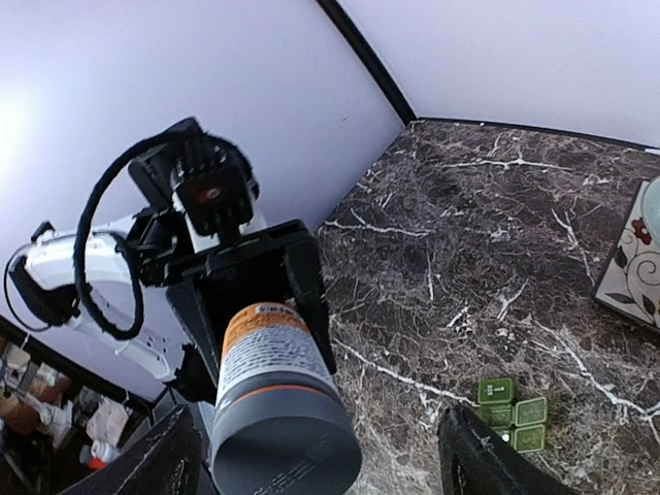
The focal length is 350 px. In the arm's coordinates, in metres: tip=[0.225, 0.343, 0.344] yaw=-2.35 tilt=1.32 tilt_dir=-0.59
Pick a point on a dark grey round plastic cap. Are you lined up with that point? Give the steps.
Dark grey round plastic cap: pixel (287, 442)
Where the gripper would land, going straight down: (329, 430)
Offset right in the picture ≈ -0.012 m
Offset up in the picture ≈ -0.003 m
Picture right, in the arm's axes = (cos(yaw), sin(yaw)) = (cos(-2.35), sin(-2.35)) = (-0.703, -0.711)
Picture up, in the arm's axes = (-sin(yaw), cos(yaw)) = (0.711, -0.703)
Move = offset right × picture right + offset up × picture up = -0.012 × (-0.703, -0.711) + (-0.003) × (0.711, -0.703) = (0.006, 0.011) m
New position = tip + move = (0.225, 0.343) + (0.006, 0.011) = (0.231, 0.354) m
Distance to move = √(0.006² + 0.011²) = 0.013 m
Lined up (within 0.02 m)? 0.013 < 0.02, so yes
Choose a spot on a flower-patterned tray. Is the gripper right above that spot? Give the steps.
Flower-patterned tray: pixel (626, 273)
Where the gripper would land, going straight down: (329, 430)
Offset right in the picture ≈ 0.208 m
Offset up in the picture ≈ 0.173 m
Picture right, in the arm's axes = (cos(yaw), sin(yaw)) = (cos(-2.35), sin(-2.35)) = (-0.703, -0.711)
Picture up, in the arm's axes = (-sin(yaw), cos(yaw)) = (0.711, -0.703)
Move = offset right × picture right + offset up × picture up = 0.208 × (-0.703, -0.711) + 0.173 × (0.711, -0.703) = (-0.023, -0.270) m
New position = tip + move = (0.225, 0.343) + (-0.023, -0.270) = (0.202, 0.073) m
Distance to move = √((-0.023)² + (-0.270)²) = 0.271 m
Lined up (within 0.02 m)? 0.271 ≥ 0.02, so no
